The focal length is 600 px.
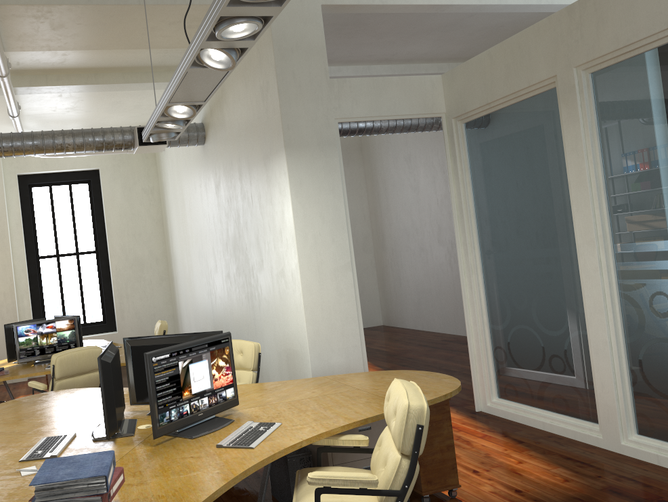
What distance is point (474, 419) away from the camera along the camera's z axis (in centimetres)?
618

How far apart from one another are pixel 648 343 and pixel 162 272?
8.99 meters

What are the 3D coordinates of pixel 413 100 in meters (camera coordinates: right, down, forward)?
(0.76, -1.50, 6.27)

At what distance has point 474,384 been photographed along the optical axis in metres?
6.41

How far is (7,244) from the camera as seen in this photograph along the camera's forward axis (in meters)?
10.3

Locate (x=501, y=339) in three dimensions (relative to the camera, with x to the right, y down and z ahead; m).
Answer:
(1.57, 0.84, 6.18)

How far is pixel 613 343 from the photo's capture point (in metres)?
5.02

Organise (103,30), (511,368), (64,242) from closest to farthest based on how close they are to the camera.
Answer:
(103,30), (511,368), (64,242)

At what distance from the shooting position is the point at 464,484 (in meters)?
4.55

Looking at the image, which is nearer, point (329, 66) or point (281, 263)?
point (281, 263)

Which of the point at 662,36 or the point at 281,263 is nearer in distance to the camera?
the point at 662,36

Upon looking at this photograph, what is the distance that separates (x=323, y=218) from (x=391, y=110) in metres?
1.32

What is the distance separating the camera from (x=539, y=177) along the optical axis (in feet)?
18.2

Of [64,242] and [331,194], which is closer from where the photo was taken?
[331,194]

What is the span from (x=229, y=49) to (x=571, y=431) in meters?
4.22

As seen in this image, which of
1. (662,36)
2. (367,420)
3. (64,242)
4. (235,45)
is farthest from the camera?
(64,242)

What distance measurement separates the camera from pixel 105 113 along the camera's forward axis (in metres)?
9.33

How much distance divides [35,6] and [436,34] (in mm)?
5270

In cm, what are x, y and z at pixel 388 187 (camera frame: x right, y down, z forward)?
(111, -133, 1308)

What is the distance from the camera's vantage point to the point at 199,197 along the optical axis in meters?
8.86

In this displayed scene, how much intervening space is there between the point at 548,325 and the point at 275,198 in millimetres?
2674

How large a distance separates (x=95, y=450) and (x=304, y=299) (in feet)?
8.69

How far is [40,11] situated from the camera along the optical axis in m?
4.86
